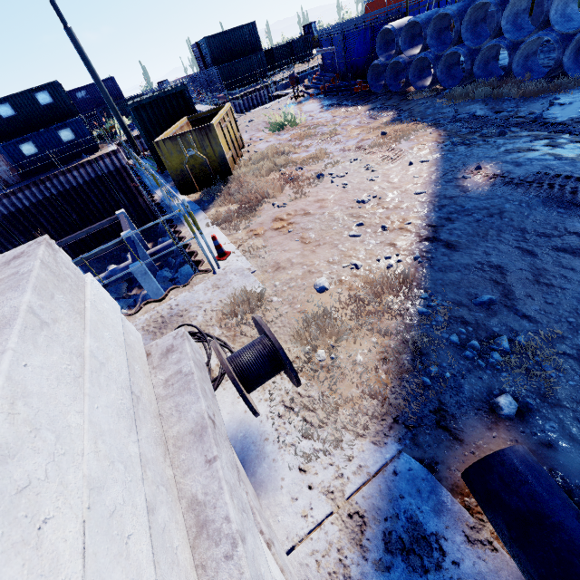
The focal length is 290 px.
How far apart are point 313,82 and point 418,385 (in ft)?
71.7

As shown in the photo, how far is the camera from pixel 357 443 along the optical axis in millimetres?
2609

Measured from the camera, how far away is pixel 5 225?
71.3 ft

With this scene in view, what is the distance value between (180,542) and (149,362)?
110 cm

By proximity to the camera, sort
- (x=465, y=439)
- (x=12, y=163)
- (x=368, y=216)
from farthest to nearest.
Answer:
(x=12, y=163) → (x=368, y=216) → (x=465, y=439)

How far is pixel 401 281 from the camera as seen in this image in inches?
156

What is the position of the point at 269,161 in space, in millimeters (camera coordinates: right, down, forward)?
(-655, -4118, 9312)

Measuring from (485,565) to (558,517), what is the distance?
0.62 m

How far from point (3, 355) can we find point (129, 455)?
20.8 inches

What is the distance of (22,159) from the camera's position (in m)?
22.4

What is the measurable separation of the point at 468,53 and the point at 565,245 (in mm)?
9537

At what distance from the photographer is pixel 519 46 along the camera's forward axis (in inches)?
333

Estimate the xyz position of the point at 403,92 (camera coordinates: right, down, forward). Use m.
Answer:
(4.70, -8.15, 11.98)

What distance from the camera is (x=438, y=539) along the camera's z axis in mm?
2027

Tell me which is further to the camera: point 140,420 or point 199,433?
point 199,433

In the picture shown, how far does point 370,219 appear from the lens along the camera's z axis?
5.38 meters

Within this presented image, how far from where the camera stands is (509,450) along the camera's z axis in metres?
1.91

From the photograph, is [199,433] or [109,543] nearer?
[109,543]

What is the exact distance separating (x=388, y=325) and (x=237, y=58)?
39317mm

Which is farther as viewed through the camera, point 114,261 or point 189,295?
point 114,261

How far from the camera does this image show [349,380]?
121 inches

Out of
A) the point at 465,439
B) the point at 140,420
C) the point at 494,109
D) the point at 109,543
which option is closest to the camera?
the point at 109,543

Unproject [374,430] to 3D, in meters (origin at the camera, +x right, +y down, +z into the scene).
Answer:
(0.77, 1.29, 2.65)
